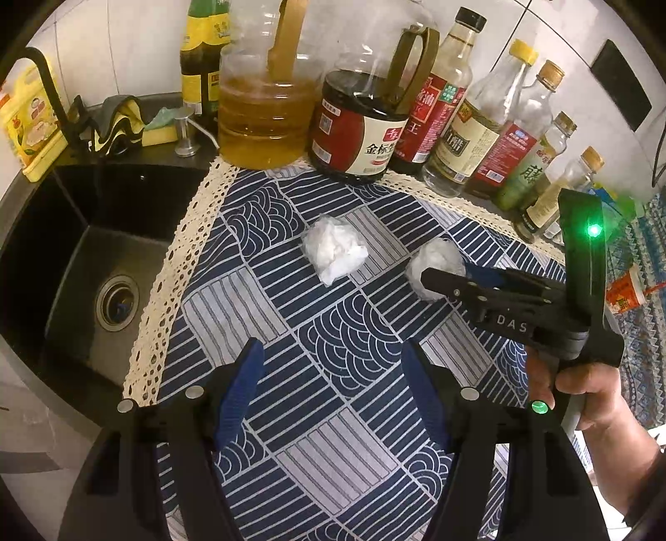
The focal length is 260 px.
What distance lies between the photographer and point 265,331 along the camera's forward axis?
0.655 feet

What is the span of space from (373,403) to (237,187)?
25.1 centimetres

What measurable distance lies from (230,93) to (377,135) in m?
0.155

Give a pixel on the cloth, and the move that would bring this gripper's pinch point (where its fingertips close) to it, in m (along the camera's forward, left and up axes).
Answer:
(291, 316), offset (0.079, 0.035, 0.002)

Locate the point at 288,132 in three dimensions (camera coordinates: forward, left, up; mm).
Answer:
(249, 50, 160)

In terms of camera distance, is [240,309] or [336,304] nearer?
[240,309]

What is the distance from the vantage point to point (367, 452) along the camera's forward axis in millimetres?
172

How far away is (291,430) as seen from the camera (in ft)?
0.556

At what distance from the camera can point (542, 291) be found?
165mm

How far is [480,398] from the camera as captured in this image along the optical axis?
0.071 meters

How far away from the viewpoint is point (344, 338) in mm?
211

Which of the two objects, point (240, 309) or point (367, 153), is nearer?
point (240, 309)

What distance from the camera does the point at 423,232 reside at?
28.4cm

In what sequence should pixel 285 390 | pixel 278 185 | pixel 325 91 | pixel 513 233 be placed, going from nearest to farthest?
pixel 285 390
pixel 325 91
pixel 278 185
pixel 513 233

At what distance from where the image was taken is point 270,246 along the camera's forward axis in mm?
233

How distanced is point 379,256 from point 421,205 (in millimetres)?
107

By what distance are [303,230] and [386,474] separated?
9.41 inches

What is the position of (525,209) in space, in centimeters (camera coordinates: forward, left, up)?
(31.3, -30.3, 10.9)
